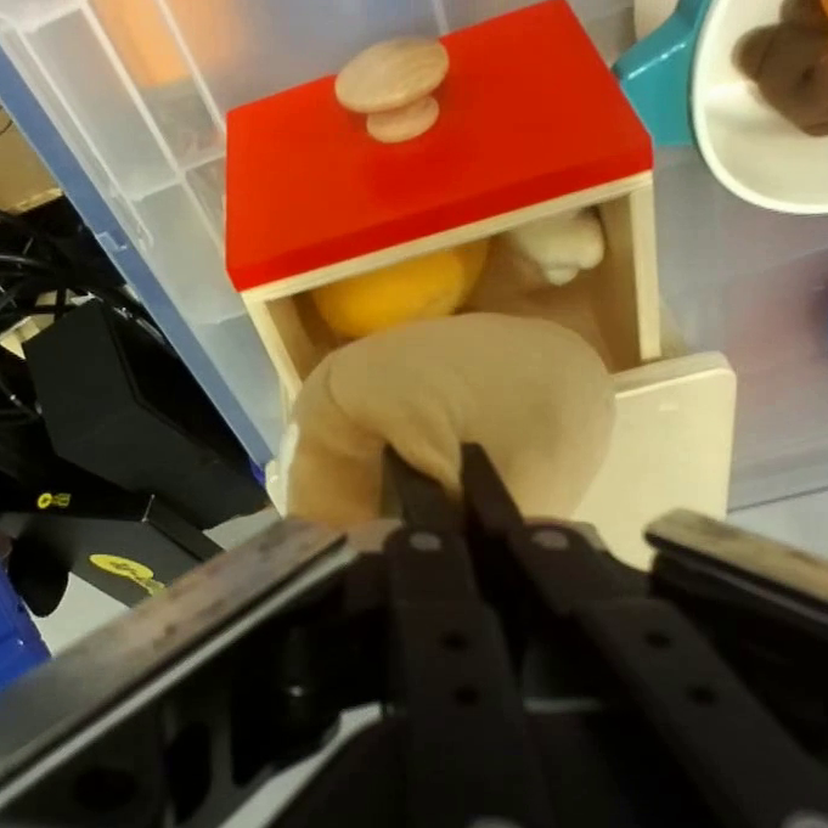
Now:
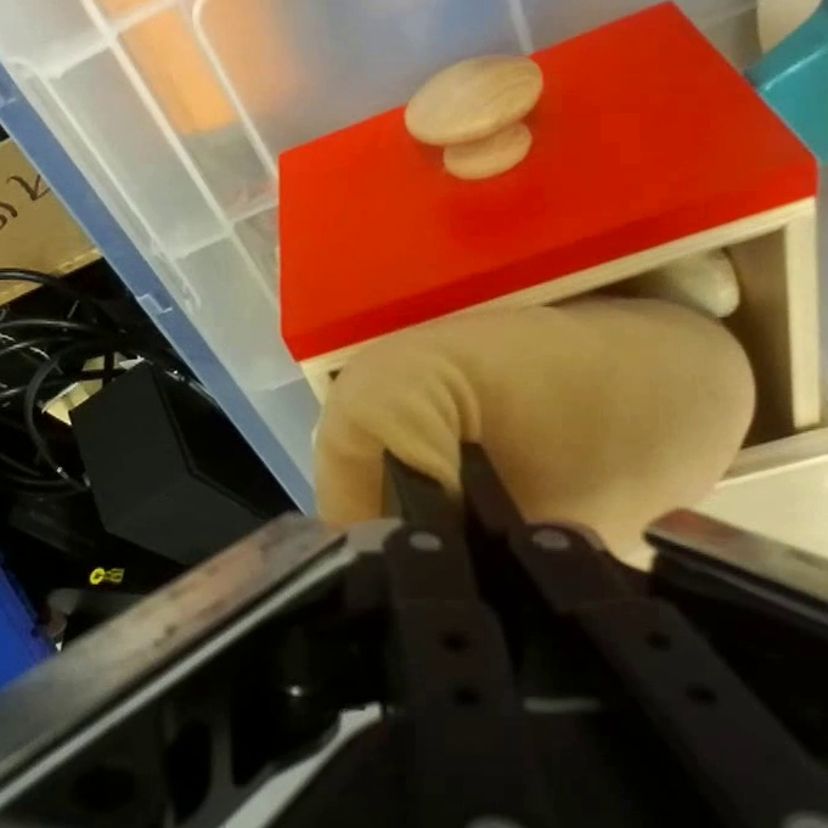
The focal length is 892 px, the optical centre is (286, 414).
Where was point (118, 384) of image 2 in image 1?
[69, 320]
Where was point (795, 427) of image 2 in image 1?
[641, 360]
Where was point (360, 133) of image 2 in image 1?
[297, 97]
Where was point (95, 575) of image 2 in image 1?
[42, 500]
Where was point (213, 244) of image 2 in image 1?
[166, 189]
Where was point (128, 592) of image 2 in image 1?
[74, 515]
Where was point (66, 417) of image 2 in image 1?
[18, 350]
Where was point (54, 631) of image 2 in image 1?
[1, 555]
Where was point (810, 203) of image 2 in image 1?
[649, 175]
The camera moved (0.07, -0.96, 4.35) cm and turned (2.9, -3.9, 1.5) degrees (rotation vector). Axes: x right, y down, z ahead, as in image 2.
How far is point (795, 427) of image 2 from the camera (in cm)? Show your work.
In image 1: (641, 360)
Lens distortion: small
Without the rotation = (641, 360) rotated by (-2.9, 3.9, -1.5) degrees = (712, 394)
Shift in x = 712 - 795 = -83 px
Pixels from centre = 712 - 286 = 426 px
Depth = (focal length * move right - pixels from centre * move ahead) / shift = (892 * 0.07 - 426 * 4.35) / (-83) = (62.44 - 1853.1) / (-83) = -1790.66 / (-83) = 21.6 cm
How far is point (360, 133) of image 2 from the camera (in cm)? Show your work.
In image 1: (297, 97)
Lens distortion: small
Without the rotation = (297, 97) rotated by (-2.9, 3.9, -1.5) degrees = (350, 145)
Shift in y = 145 - 133 = 12 px
Pixels from centre = 145 - 414 = -269 px
Depth = (focal length * move down - pixels from centre * move ahead) / shift = (892 * (-0.96) - (-269) * 4.35) / 12 = (-856.32 - (-1170.15)) / 12 = 313.83 / 12 = 26.2 cm
